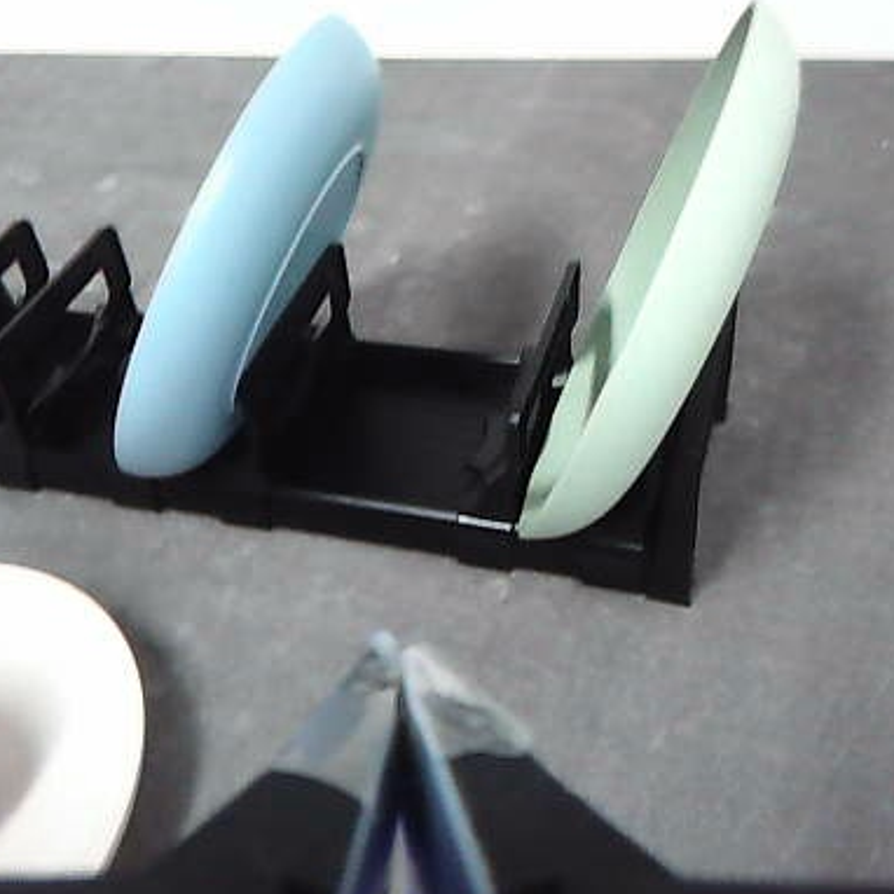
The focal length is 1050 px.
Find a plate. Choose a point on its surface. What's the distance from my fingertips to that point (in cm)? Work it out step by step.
Where the fingertips would meet: pixel (401, 673), depth ≈ 13.4 cm
Plate: pixel (277, 197), depth ≈ 34.4 cm
Ahead = object depth − fingertip depth = 34.4 − 13.4 = 21.0 cm
Right of the fingertips ≈ -4.1 cm
Down from the fingertips ≈ -11.5 cm
Total distance = √(ahead² + right² + down²) = √(21.0² + (-4.1)² + (-11.5)²) = 24.3 cm
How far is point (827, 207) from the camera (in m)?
0.575
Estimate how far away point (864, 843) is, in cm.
32.7
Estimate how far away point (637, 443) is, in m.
0.320
